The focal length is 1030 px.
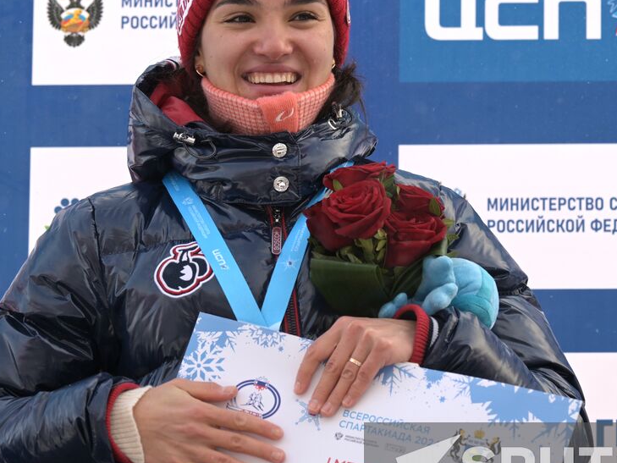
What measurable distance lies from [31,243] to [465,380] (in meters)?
1.97

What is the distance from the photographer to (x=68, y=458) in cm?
112

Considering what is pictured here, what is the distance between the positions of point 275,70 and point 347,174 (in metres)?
0.19

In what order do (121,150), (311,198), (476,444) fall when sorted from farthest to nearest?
(121,150) > (311,198) > (476,444)

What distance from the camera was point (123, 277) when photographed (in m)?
1.24

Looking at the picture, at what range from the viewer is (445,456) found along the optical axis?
1.09 m

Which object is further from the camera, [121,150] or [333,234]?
[121,150]

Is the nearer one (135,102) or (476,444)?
(476,444)

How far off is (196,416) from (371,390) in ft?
0.61

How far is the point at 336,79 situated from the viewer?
1425 millimetres

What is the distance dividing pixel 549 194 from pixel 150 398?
74.1 inches

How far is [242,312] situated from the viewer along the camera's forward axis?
1.18 m

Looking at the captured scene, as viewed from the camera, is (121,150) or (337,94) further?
(121,150)

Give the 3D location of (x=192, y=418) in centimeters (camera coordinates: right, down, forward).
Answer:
(-12, 20, 108)

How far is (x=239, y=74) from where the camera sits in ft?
4.31

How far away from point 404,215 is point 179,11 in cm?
50

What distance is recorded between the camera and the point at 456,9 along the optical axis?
2832mm

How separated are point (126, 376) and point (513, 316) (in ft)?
1.56

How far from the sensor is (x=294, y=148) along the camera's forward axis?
1.27 metres

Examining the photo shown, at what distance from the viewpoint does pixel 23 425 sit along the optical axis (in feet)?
3.72

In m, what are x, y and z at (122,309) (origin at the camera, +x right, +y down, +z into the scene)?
(-0.22, 0.09, 1.23)

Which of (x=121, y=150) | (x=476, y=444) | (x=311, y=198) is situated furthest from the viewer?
(x=121, y=150)

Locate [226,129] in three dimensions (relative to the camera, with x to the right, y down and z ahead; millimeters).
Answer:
(-107, -132, 1333)
